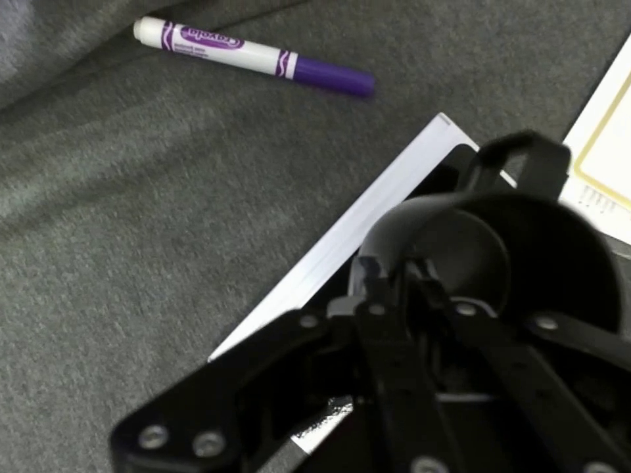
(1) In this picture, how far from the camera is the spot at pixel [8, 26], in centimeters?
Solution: around 25.3 centimeters
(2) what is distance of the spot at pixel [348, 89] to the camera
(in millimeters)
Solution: around 282 millimeters
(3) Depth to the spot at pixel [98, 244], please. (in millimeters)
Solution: around 292 millimeters
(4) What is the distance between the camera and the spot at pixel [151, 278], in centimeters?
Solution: around 29.4 centimeters
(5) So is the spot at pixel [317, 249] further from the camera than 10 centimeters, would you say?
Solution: yes
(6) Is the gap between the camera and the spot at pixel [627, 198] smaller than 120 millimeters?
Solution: no
